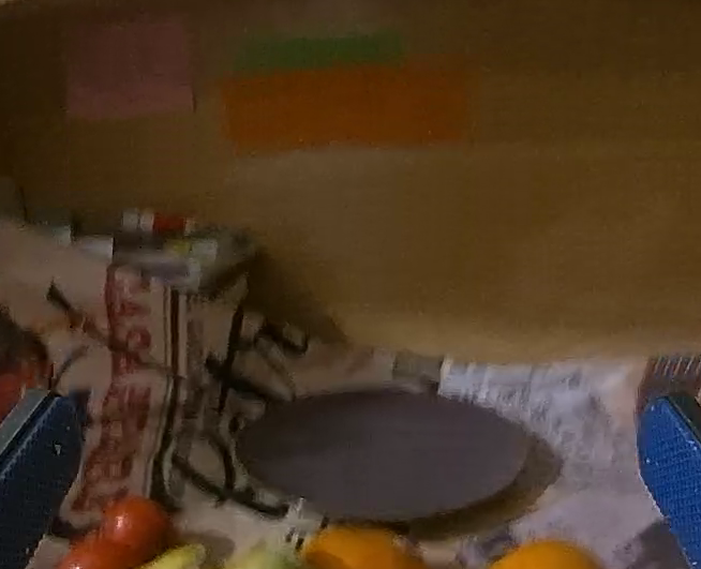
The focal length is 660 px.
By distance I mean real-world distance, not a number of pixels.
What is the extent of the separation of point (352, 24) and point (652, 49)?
0.23m

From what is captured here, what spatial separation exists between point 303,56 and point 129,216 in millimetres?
220

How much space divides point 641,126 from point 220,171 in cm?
34.9

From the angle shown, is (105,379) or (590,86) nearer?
(590,86)

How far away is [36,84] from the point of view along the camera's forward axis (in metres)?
0.59

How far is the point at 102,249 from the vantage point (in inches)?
19.14

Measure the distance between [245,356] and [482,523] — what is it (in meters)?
0.22

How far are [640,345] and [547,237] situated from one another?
4.73 inches

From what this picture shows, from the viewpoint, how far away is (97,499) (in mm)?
410

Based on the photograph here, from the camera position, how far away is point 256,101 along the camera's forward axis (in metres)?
0.53

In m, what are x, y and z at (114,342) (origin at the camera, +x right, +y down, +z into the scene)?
(-0.182, 0.047, 0.488)

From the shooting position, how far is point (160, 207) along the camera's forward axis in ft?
1.94

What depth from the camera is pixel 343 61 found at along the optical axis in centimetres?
49.9

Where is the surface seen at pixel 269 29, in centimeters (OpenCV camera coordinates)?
(-6.6, -20.6, 50.6)

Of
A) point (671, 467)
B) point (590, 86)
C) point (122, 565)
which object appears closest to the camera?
point (671, 467)

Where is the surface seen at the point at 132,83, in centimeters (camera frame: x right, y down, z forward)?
(-19.9, -17.9, 55.8)

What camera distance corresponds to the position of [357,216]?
1.765ft

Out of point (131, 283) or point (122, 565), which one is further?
point (131, 283)

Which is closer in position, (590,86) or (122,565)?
(122,565)

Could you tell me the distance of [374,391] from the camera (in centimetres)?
52.8

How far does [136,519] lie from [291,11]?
1.280 ft

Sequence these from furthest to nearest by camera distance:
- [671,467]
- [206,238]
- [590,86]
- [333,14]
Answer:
[206,238]
[333,14]
[590,86]
[671,467]

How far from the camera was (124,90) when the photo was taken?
22.15 inches
